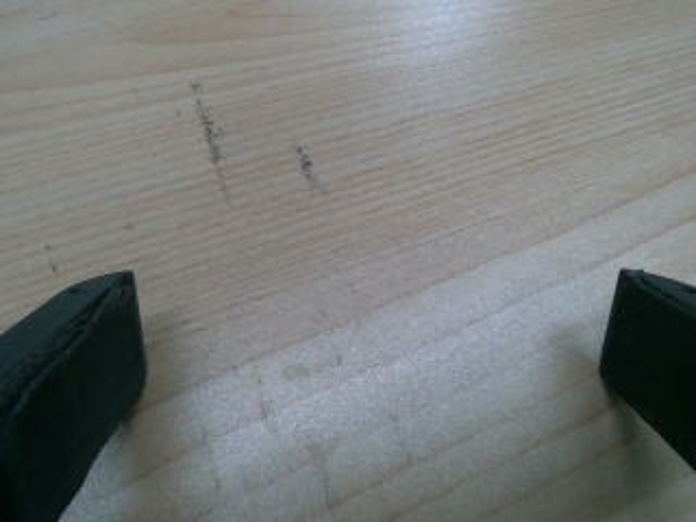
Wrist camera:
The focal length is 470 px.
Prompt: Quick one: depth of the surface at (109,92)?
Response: 5.0 in

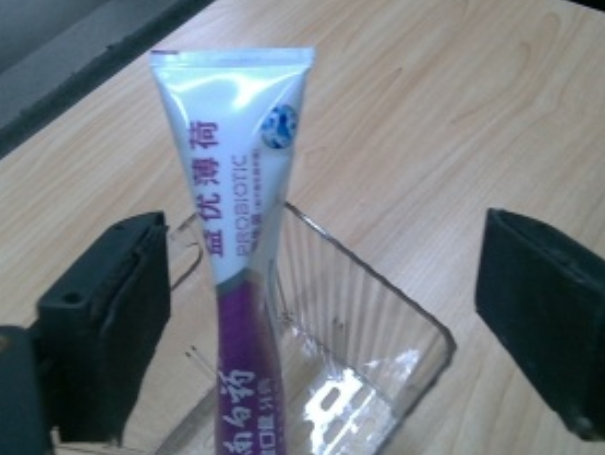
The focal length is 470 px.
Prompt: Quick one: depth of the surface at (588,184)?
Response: 11.3 in

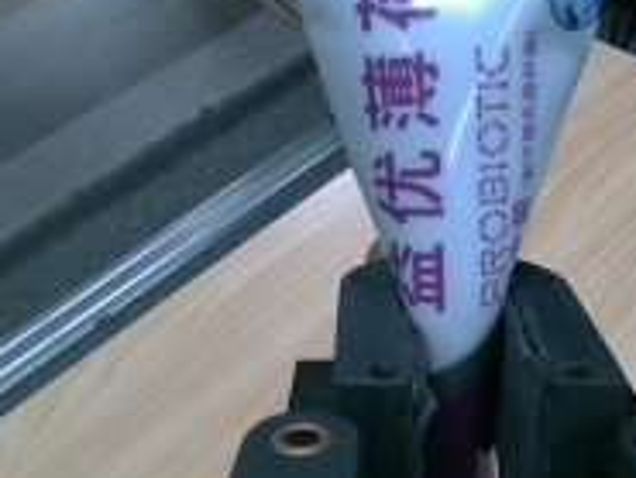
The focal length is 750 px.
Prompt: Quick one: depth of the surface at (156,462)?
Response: 14.9 in

